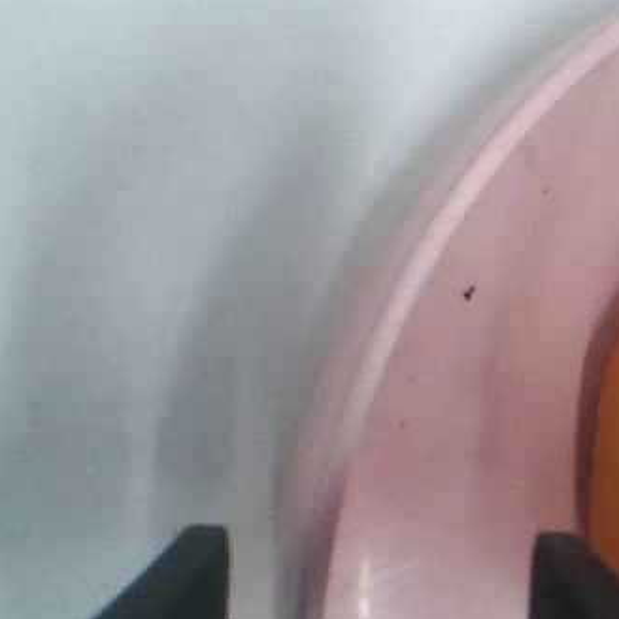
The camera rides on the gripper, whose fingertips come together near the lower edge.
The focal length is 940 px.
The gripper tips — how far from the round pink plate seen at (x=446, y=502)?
It measures 1.3 in.
